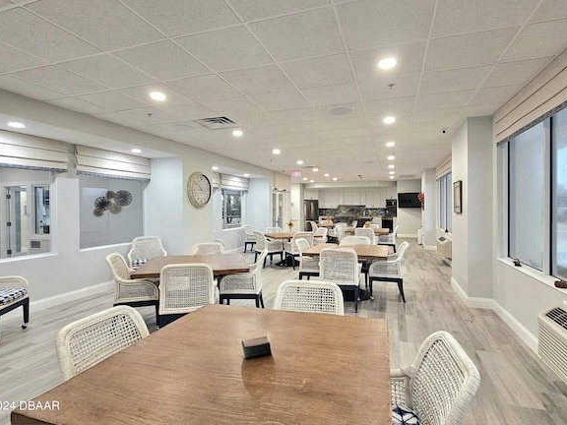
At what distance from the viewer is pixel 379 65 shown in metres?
2.68

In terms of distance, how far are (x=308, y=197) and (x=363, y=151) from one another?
10.4 meters

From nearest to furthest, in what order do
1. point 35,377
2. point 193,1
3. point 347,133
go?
point 193,1 < point 35,377 < point 347,133

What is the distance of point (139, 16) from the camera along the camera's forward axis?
2.04m

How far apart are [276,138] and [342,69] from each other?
9.28 ft

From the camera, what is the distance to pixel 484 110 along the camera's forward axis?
390cm

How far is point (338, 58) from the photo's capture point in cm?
257

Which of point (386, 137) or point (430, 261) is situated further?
point (430, 261)

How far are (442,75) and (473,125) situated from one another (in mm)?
1806

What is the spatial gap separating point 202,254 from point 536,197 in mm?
4350

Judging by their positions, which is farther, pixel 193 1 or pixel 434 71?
pixel 434 71

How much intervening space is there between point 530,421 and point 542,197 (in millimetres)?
2098

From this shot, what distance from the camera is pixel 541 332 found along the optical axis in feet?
7.84

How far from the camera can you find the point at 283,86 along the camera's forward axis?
10.3 feet

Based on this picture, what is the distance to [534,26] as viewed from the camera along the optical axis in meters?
2.06

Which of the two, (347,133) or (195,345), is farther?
(347,133)

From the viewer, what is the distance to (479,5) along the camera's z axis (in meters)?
1.85

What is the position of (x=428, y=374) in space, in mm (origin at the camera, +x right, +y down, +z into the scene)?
(616, 686, 1260)

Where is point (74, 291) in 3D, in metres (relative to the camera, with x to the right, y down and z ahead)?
(-3.30, 1.25, 4.92)

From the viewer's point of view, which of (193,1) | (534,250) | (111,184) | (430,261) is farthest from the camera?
(430,261)

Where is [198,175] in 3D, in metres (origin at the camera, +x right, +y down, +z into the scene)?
(-1.81, -0.79, 6.54)

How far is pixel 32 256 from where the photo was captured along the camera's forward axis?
4443mm

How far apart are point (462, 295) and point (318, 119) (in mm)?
3465
